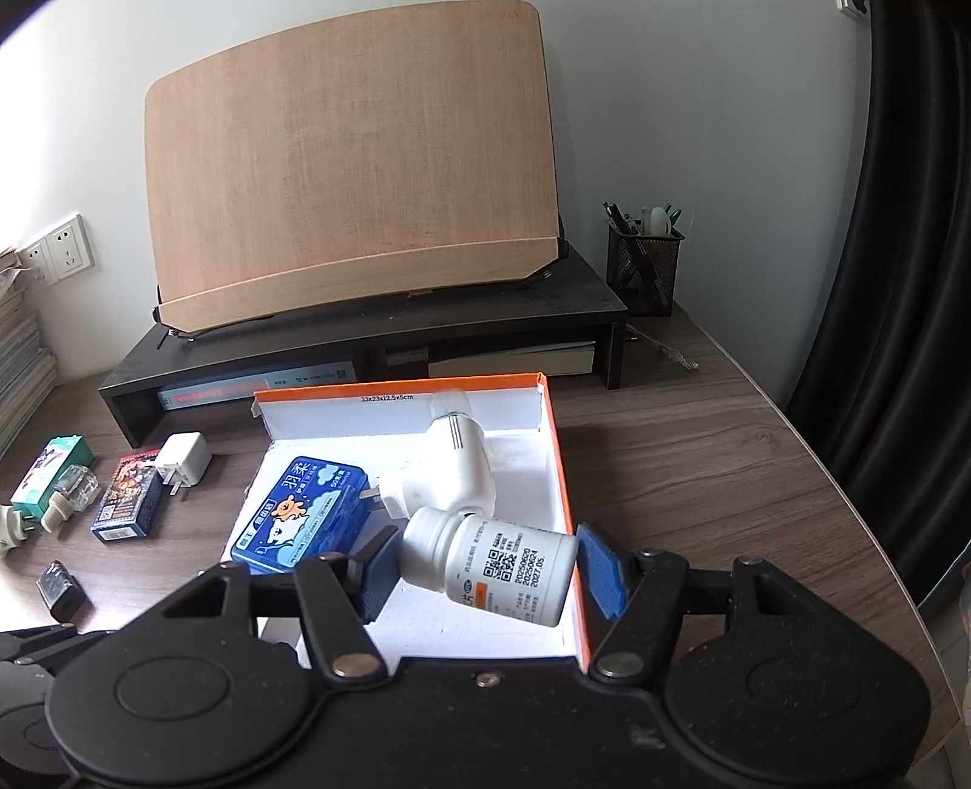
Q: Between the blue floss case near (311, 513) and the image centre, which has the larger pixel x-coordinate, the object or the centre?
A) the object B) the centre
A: B
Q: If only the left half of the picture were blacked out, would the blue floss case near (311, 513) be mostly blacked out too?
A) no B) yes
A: B
